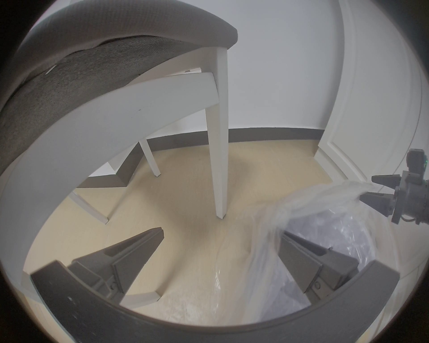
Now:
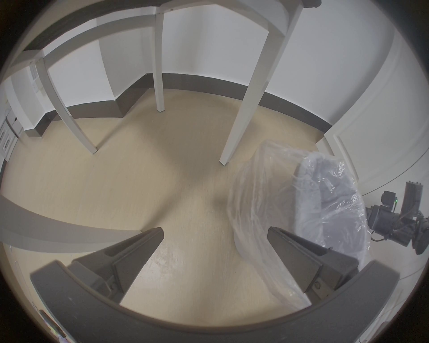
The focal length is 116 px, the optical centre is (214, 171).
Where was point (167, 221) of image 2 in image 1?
[177, 281]
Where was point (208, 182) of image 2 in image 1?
[209, 238]
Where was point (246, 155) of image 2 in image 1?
[243, 201]
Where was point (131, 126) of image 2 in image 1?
[134, 194]
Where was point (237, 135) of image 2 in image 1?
[221, 196]
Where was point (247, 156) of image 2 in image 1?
[244, 202]
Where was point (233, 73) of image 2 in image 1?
hidden
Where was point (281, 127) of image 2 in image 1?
[273, 155]
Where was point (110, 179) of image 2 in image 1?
hidden
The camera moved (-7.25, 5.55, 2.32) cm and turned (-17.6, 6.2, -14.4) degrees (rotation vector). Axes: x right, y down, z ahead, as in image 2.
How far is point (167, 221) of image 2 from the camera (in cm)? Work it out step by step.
Match in image 1: (177, 281)
Lens distortion: too large to triangulate
Depth by eye ≈ 27.4 cm
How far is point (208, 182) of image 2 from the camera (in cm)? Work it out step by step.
Match in image 1: (209, 238)
Lens distortion: too large to triangulate
Depth by eye ≈ 34.5 cm
